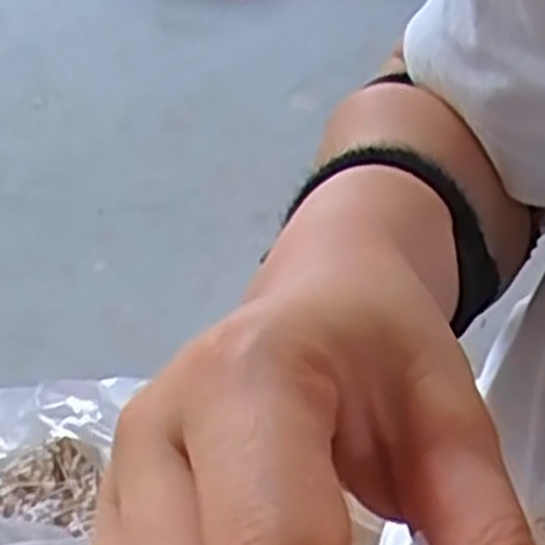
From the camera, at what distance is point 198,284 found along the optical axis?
1.385 metres

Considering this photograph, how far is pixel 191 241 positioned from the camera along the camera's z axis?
55.73 inches

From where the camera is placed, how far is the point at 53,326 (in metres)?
1.340

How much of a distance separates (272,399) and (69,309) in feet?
4.033

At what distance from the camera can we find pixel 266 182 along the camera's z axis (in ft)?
4.988

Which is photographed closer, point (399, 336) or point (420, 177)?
point (399, 336)

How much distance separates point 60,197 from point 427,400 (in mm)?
1303

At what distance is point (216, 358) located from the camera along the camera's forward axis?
168mm

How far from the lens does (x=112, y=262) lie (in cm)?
139.0

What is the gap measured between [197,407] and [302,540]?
0.115ft

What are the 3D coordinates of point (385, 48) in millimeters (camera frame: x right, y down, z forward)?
(207, -410, 1745)

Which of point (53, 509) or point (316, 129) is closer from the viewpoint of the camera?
point (53, 509)

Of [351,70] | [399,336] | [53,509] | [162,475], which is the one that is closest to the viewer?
[162,475]

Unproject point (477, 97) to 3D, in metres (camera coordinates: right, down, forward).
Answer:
(0.070, -0.060, 0.332)

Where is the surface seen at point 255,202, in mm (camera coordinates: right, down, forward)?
(-27, -108, 1474)

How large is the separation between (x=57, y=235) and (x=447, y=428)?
4.179 feet

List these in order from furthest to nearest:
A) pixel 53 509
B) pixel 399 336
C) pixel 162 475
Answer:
pixel 53 509 → pixel 399 336 → pixel 162 475

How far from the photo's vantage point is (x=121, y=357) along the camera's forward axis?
4.169 feet

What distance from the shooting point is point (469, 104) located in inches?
13.28

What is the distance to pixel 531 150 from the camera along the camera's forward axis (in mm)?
326

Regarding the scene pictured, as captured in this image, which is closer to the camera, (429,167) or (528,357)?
(429,167)

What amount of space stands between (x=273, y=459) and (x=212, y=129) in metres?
1.454
